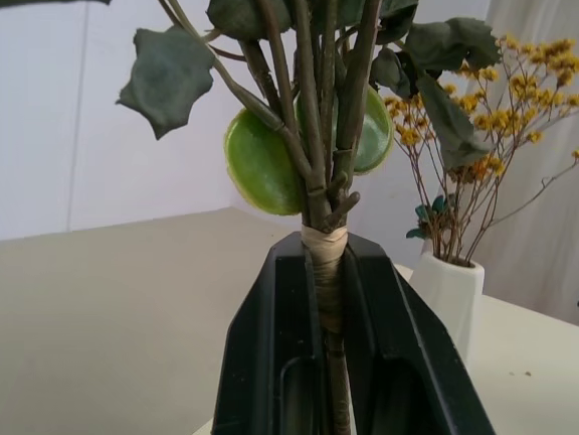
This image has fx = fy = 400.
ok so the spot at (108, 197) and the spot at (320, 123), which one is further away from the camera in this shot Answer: The spot at (108, 197).
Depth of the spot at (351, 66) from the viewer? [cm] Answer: About 8.2 cm.
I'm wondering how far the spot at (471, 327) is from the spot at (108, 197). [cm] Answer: About 55.8 cm.
